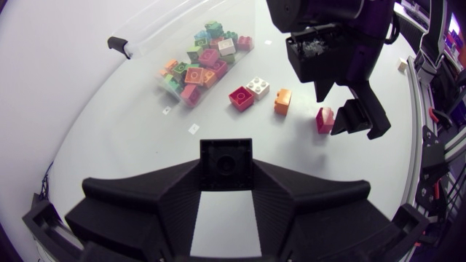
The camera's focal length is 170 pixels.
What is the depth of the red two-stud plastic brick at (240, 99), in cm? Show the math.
Physical size ≈ 3.8 cm
Endpoints: (233, 105), (250, 92)
Size in the image = sqrt((250 - 233)^2 + (105 - 92)^2) = 21 px
Distance = focal length * physical size / size in the image = 170 * 3.8 / 21 = 30.8 cm
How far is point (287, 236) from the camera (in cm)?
3.9
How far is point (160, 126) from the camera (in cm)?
31.5
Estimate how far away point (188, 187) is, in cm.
6.9
